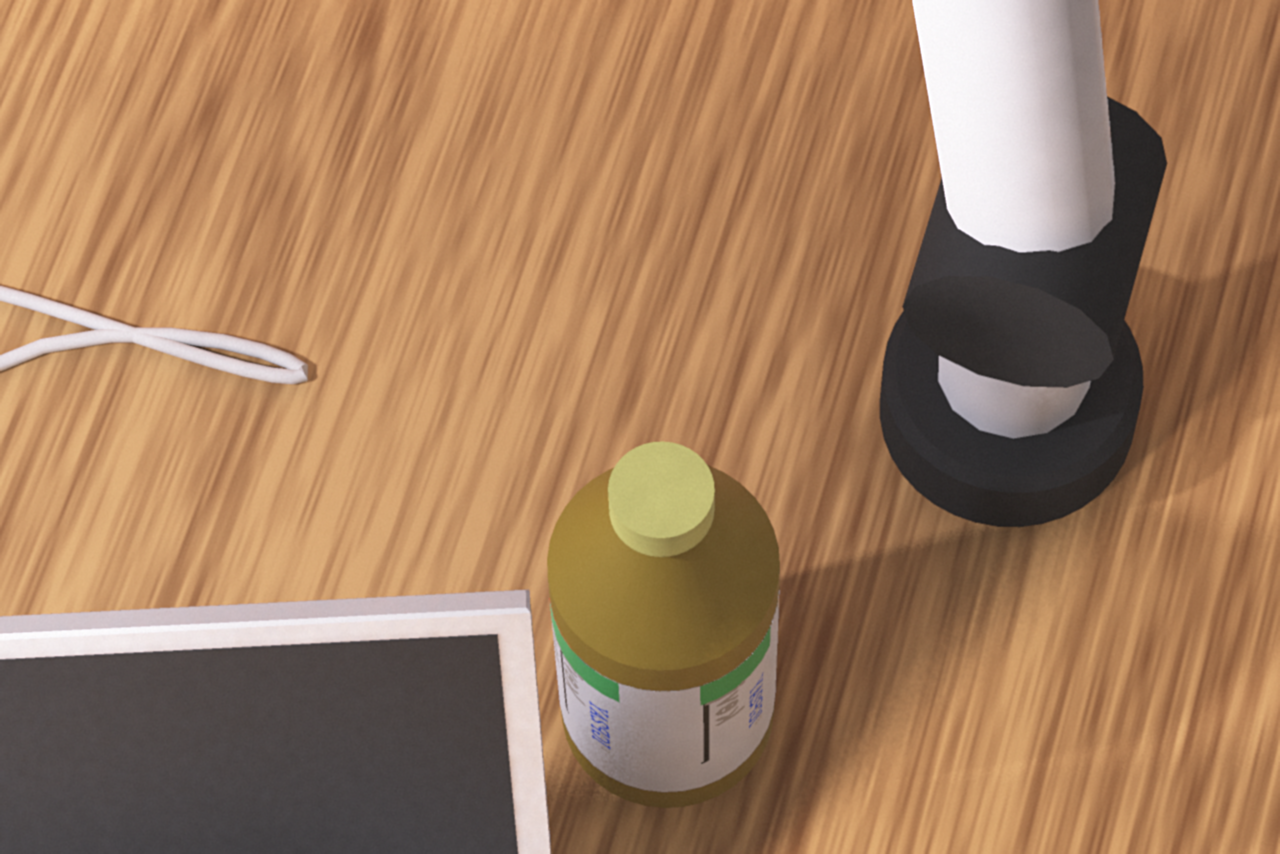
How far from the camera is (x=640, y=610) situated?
3.469ft

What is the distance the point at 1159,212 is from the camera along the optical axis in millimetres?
1263

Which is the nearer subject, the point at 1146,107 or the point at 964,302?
the point at 964,302

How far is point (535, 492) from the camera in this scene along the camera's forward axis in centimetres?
122.1

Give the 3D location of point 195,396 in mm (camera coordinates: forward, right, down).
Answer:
(1239, -150, -10)

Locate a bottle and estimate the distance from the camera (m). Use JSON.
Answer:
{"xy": [665, 627], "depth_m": 1.060}

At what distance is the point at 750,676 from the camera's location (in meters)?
1.102

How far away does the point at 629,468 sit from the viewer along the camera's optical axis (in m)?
1.040

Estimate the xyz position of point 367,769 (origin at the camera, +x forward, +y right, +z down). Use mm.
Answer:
(1015, -75, 94)

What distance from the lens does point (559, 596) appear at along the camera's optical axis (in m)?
1.075

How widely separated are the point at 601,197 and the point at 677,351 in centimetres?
6.5

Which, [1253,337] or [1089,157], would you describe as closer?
[1089,157]

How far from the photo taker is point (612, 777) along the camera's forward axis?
116.0cm

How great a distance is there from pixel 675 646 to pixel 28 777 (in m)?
0.189

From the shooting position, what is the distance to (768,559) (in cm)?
107.6

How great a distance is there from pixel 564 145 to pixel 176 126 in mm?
136

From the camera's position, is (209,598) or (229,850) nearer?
(229,850)

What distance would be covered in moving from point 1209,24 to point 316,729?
1.542 ft
